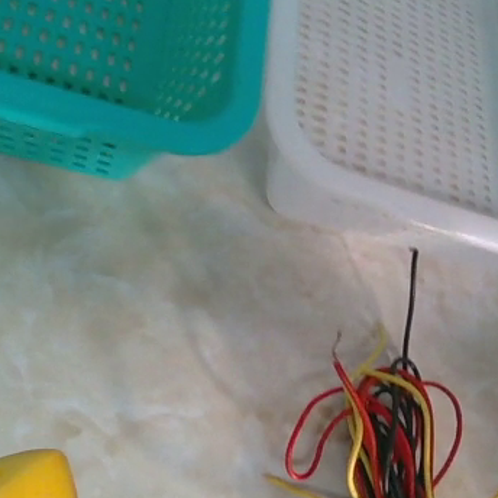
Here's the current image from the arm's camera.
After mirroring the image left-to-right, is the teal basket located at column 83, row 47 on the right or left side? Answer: Right.
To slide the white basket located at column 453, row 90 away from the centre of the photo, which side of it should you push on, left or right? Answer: Left.
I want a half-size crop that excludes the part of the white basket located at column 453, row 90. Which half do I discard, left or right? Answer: Right.
